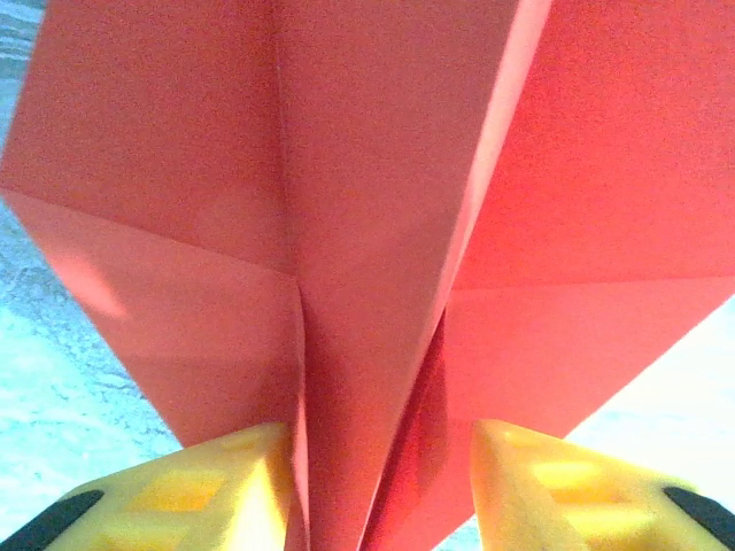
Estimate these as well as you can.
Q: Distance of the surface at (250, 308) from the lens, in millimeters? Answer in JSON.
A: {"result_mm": 95}
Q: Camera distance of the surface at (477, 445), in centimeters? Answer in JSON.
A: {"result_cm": 8.6}
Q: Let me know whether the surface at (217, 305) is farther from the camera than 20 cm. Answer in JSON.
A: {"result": false}
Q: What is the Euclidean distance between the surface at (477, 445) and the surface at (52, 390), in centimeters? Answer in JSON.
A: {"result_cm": 9.4}
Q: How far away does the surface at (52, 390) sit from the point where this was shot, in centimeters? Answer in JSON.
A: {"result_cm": 10.1}
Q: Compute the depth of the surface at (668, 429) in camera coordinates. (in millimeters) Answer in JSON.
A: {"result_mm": 123}
